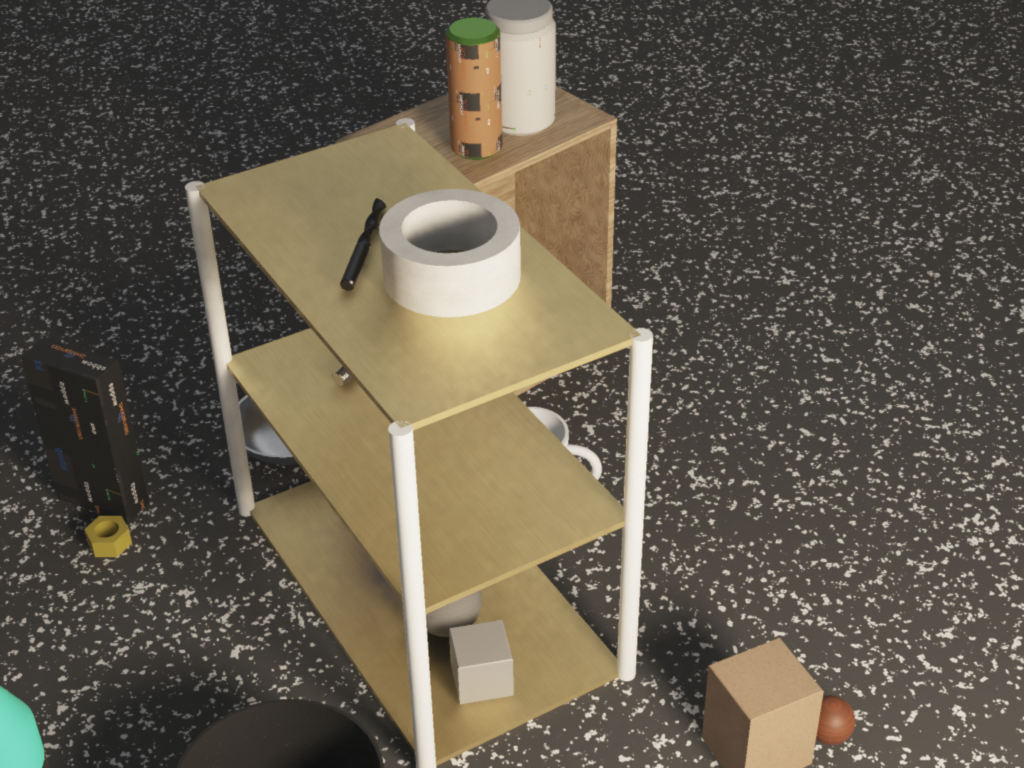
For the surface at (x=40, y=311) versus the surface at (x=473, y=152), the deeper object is the surface at (x=40, y=311).
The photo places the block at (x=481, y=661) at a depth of 1.42 m.
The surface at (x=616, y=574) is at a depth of 1.57 m.
